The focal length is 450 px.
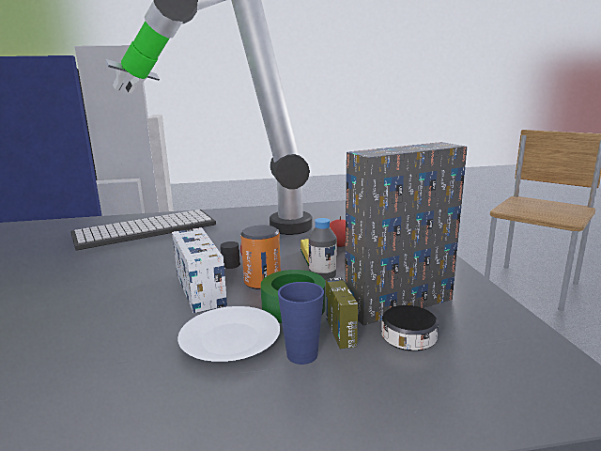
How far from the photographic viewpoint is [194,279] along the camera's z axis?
0.771 metres

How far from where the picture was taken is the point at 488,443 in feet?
1.640

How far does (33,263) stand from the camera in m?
1.018

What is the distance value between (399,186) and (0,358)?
0.657 m

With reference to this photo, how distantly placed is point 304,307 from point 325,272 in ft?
0.986

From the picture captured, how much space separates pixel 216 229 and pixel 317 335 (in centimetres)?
64.8

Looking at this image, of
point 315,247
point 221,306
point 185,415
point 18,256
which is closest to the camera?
point 185,415

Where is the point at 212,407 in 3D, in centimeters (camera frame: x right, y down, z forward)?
(-11.1, 22.9, 56.3)

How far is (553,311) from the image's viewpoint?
2.287 metres

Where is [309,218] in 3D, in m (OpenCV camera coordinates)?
(0.024, -0.019, 1.183)

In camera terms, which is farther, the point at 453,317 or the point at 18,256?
the point at 18,256

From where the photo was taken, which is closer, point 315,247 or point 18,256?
point 315,247

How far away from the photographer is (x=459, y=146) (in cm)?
72.8

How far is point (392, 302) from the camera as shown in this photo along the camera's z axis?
0.751 metres

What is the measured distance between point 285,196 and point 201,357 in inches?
23.24

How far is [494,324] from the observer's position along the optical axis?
28.83 inches

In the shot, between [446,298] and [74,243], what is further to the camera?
[74,243]

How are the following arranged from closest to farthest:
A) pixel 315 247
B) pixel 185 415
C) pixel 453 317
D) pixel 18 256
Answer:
pixel 185 415, pixel 453 317, pixel 315 247, pixel 18 256

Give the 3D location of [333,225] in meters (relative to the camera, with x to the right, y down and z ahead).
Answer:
(0.078, -0.001, 1.051)

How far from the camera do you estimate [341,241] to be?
104.5 cm

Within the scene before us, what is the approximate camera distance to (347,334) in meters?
0.670

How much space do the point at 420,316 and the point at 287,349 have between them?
0.214 metres

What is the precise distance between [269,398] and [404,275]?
0.305 m
